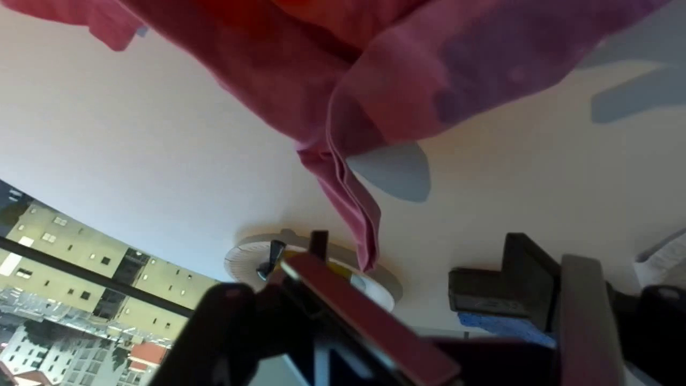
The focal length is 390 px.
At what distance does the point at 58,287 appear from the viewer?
3.484m

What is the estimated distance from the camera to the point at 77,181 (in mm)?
442

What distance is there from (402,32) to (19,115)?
35.8 cm

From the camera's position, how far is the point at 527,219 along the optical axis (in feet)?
1.081

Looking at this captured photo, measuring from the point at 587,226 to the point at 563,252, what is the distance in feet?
0.164

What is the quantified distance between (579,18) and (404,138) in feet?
0.347

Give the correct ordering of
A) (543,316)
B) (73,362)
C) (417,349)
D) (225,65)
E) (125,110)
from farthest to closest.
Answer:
1. (73,362)
2. (125,110)
3. (225,65)
4. (543,316)
5. (417,349)

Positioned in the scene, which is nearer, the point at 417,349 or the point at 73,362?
the point at 417,349

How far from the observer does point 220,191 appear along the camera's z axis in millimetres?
397

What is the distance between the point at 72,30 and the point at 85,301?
4.092 meters

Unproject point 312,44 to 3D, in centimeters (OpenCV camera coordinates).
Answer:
(-1.8, -8.4, 22.0)

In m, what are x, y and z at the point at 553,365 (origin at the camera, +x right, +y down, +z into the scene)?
(0.045, 0.037, 0.085)

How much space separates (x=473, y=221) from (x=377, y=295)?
0.674 ft

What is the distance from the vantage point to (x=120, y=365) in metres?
3.906

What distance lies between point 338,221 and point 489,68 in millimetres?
236

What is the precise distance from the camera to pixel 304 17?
20.9 cm

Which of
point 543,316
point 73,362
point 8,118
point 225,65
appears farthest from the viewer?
point 73,362

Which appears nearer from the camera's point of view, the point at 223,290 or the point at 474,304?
the point at 223,290

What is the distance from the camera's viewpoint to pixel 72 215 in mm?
535

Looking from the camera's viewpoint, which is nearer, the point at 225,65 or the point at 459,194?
the point at 225,65

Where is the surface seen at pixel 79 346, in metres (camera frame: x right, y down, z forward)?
(-2.587, 1.471, 3.834)

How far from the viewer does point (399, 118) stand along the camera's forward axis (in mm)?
230

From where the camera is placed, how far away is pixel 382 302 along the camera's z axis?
20.72 inches
